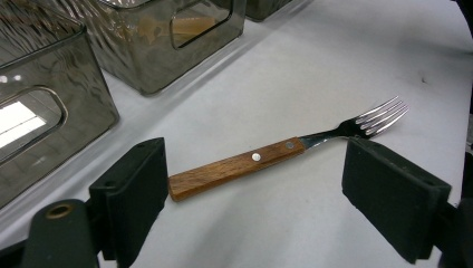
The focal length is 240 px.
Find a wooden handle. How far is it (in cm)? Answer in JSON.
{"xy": [192, 181], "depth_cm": 15.5}
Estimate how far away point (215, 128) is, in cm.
19.6
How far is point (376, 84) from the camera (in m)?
0.25
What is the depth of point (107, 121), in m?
0.18
